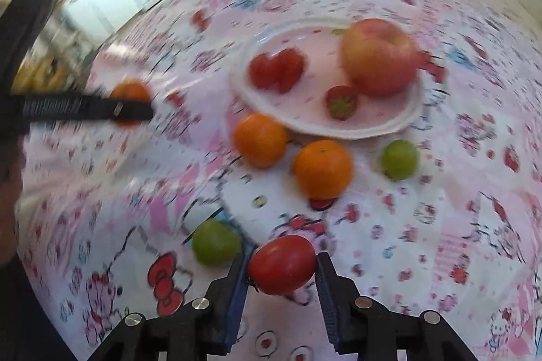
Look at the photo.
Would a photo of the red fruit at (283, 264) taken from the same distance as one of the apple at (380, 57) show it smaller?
Yes
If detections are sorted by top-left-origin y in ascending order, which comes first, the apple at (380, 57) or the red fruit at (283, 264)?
The apple
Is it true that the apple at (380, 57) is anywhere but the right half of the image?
No
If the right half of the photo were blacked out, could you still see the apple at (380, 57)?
No
